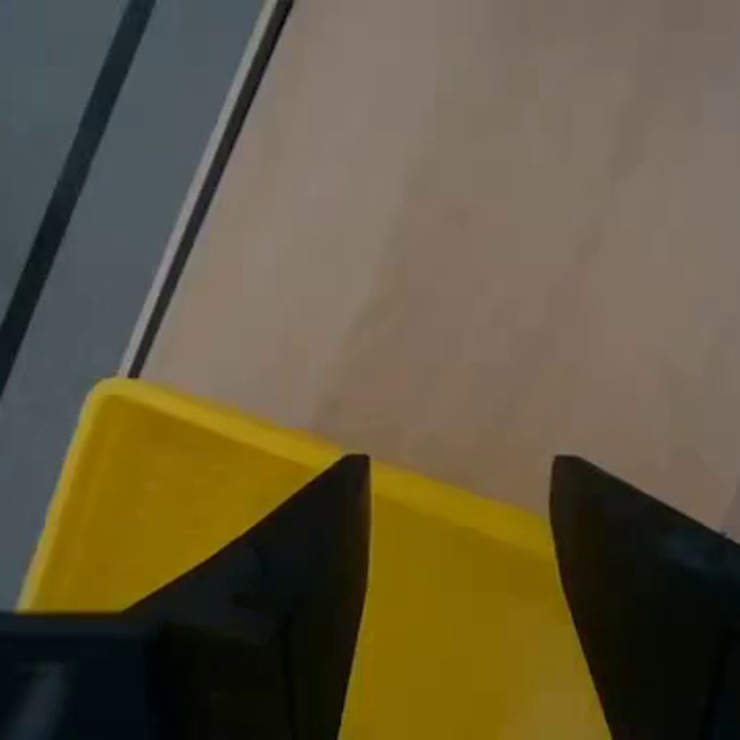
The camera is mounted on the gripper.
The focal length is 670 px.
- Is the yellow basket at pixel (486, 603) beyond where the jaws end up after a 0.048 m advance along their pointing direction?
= yes
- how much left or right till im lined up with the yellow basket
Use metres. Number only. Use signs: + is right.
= 0.012
